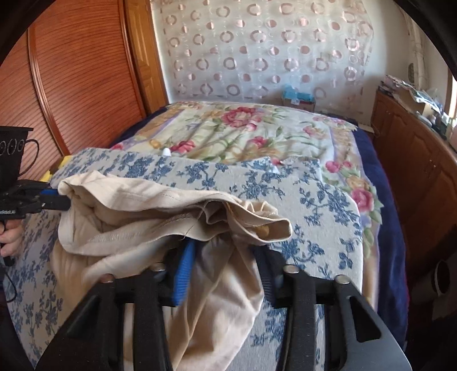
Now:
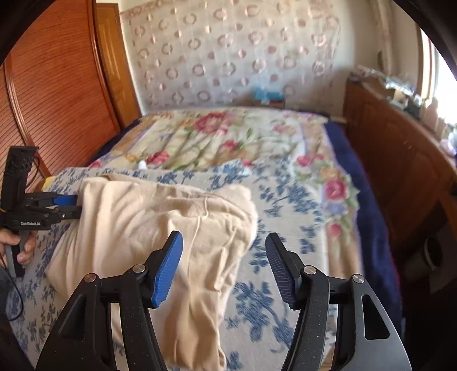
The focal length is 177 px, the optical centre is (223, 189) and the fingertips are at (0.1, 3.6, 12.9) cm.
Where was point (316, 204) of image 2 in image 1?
[356, 216]
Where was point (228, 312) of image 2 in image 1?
[256, 328]
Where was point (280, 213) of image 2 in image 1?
[320, 222]
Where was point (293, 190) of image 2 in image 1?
[334, 198]
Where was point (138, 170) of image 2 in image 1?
[163, 156]
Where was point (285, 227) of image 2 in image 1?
[325, 238]
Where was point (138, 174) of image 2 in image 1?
[164, 161]
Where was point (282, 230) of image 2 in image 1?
[321, 241]
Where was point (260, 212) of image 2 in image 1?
[300, 218]
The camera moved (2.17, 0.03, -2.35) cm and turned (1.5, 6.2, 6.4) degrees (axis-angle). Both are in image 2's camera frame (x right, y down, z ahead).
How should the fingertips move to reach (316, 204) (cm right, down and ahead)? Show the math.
Match in image 1: (356, 216)
Lens distortion: too large to triangulate
Estimated depth ≈ 19.7 cm
Right of the camera ≈ 11.5 cm
Down from the camera ≈ 1.9 cm
From the fingertips = (right, down, depth) - fingertips = (11.5, 1.9, 19.7) - (0.1, 3.6, 12.9) = (11.4, -1.7, 6.8) cm
Would the fingertips close on that exact spot? no
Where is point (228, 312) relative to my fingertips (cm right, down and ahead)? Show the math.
Match in image 1: (256, 328)
Lens distortion: too large to triangulate
Estimated depth ≈ 12.7 cm
Right of the camera ≈ 0.4 cm
Down from the camera ≈ 10.8 cm
From the fingertips = (right, down, depth) - fingertips = (0.4, 10.8, 12.7) - (0.1, 3.6, 12.9) = (0.3, 7.2, -0.2) cm
Would the fingertips close on that exact spot? no
